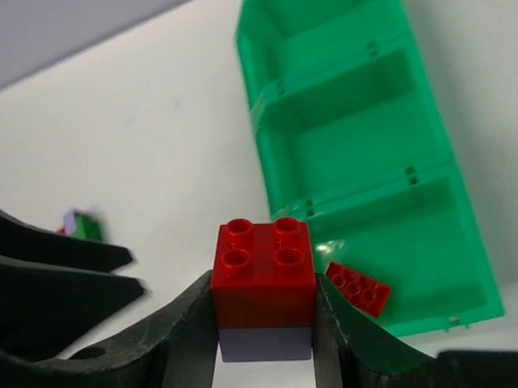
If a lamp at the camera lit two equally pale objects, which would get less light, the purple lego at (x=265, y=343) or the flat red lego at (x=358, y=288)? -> the flat red lego
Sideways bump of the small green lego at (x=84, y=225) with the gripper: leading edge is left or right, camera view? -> left
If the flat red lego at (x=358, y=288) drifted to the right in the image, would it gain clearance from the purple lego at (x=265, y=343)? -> yes
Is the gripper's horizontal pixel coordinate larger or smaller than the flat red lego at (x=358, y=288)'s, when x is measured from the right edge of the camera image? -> larger
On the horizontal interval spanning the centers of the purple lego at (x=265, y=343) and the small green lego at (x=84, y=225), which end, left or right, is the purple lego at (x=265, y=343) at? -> right
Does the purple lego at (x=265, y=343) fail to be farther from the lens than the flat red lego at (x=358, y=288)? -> yes
